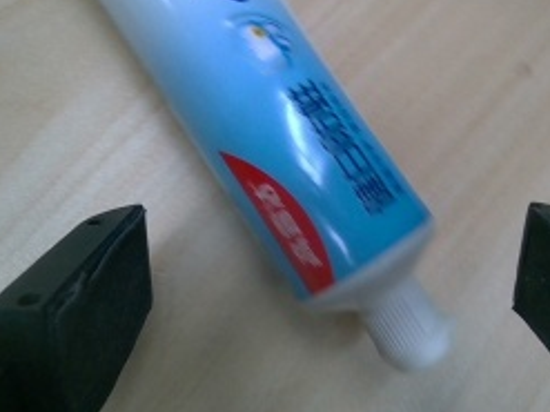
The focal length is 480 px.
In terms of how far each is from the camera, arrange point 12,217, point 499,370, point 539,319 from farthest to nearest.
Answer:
point 499,370 > point 12,217 > point 539,319

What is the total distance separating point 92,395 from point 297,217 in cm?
5.1

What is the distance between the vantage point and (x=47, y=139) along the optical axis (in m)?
0.12

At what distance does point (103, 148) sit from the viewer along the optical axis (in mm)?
126

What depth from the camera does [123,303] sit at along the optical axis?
8.4 cm

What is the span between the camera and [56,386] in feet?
0.21

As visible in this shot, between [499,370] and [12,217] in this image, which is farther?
[499,370]

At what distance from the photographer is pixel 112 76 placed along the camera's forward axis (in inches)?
5.12

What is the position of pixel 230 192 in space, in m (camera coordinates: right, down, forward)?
(-0.010, -0.003, 0.112)

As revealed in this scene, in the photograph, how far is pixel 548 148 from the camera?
0.519ft

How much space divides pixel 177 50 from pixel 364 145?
4.7 cm

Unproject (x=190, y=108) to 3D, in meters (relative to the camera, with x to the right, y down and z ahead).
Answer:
(-0.019, -0.022, 0.110)

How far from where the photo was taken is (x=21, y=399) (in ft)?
0.21

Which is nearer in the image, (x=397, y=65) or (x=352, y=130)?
(x=352, y=130)

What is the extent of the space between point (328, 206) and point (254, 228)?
20 millimetres

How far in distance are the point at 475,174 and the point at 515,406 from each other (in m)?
0.07

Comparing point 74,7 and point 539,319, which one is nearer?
point 539,319

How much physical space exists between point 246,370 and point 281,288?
23mm

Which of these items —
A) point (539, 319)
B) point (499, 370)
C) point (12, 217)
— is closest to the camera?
point (539, 319)

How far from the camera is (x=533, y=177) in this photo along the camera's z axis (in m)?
0.15

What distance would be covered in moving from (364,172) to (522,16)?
11.0cm

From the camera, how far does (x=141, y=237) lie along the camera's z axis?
0.304 feet

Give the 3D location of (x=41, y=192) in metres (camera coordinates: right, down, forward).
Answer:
(-0.058, -0.003, 0.121)
